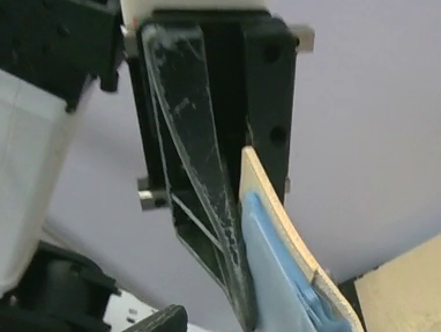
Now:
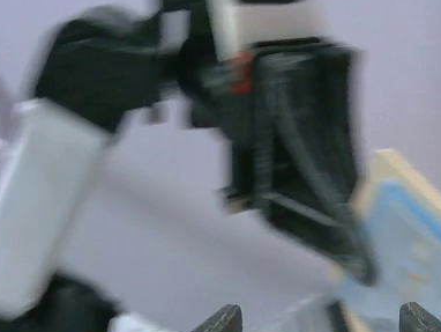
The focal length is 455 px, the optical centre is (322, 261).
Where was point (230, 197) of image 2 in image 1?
moved
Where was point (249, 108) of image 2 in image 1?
moved
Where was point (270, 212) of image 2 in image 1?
moved
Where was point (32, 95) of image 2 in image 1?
moved
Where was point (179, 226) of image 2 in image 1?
hidden
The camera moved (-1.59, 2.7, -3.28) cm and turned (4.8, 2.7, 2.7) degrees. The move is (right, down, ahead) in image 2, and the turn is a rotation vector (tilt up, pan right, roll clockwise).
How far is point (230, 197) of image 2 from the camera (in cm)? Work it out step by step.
Match in image 1: it moved, so can't triangulate
Estimated depth ~ 27.0 cm
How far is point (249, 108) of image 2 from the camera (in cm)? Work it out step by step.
Match in image 1: it moved, so can't triangulate
Estimated depth ~ 23.2 cm
